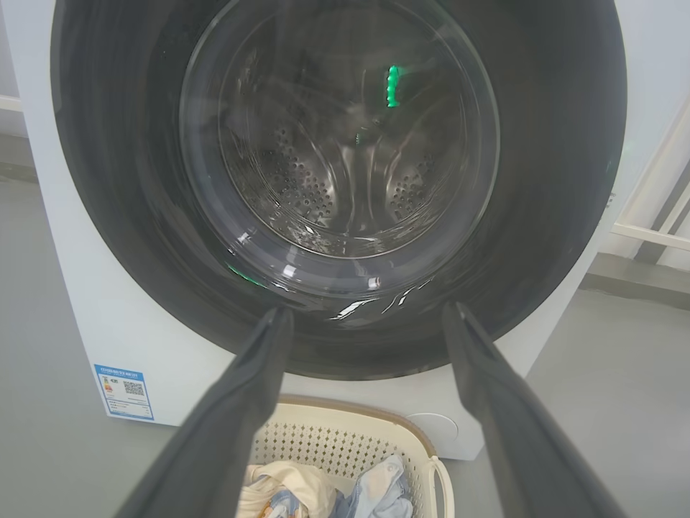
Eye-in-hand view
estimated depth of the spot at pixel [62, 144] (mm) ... 329
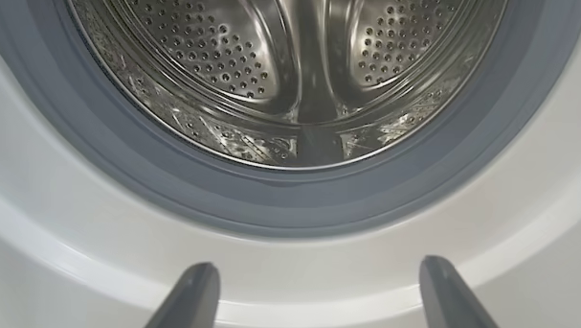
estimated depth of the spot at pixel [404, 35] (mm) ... 592
